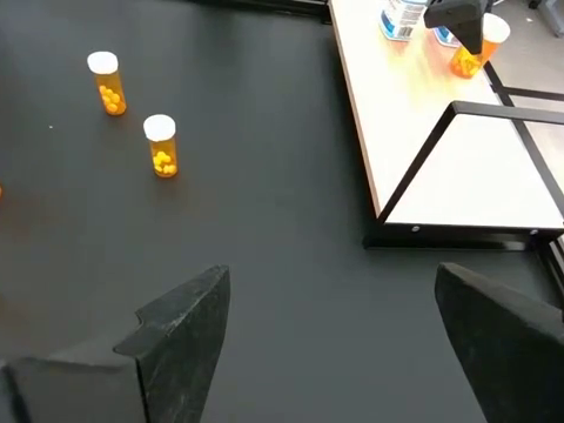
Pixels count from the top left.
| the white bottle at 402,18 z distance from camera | 47.4 centimeters |
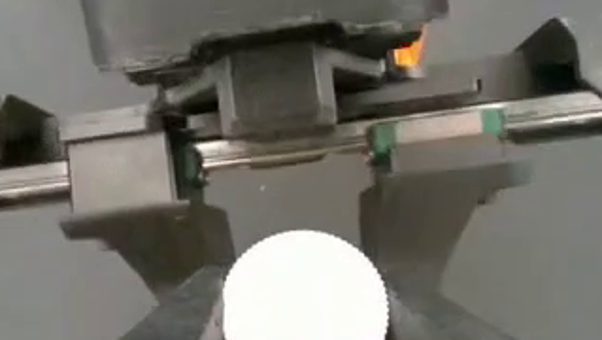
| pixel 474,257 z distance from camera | 26.5 centimeters |
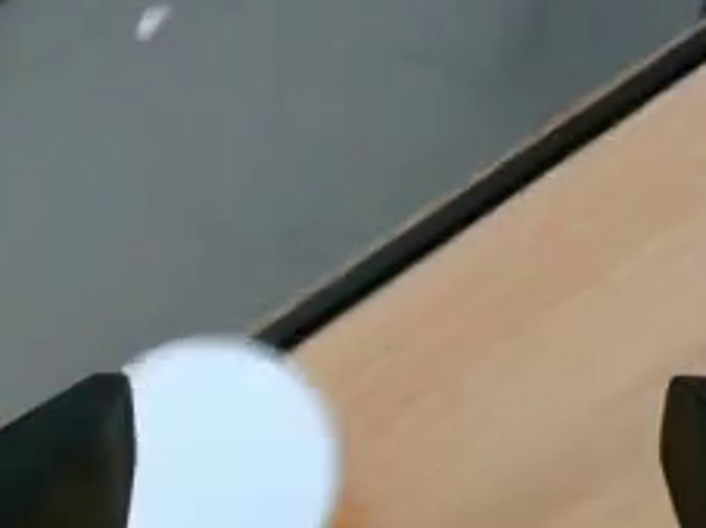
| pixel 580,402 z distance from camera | 22.3 centimeters |
